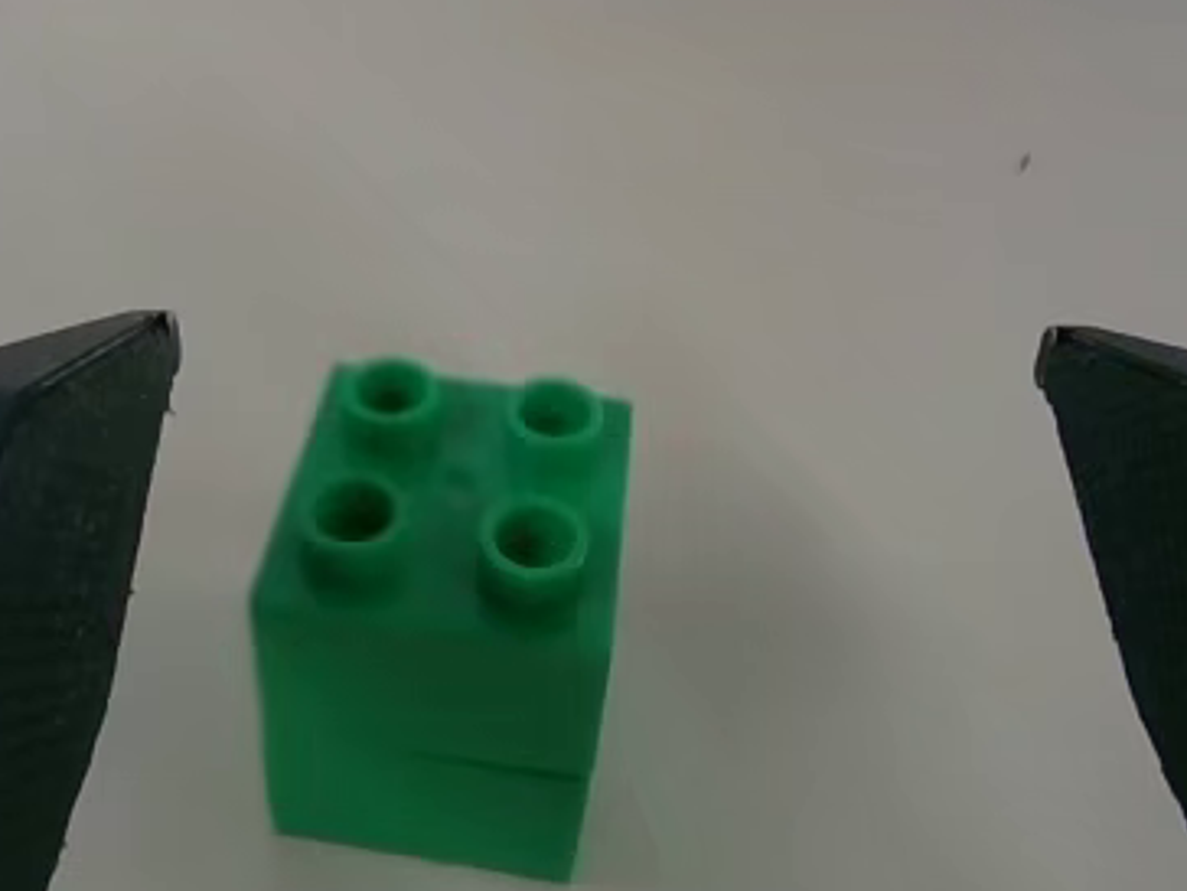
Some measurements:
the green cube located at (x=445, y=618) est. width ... 3 centimetres
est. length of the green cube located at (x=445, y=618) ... 5 centimetres
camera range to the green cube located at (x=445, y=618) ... 11 centimetres
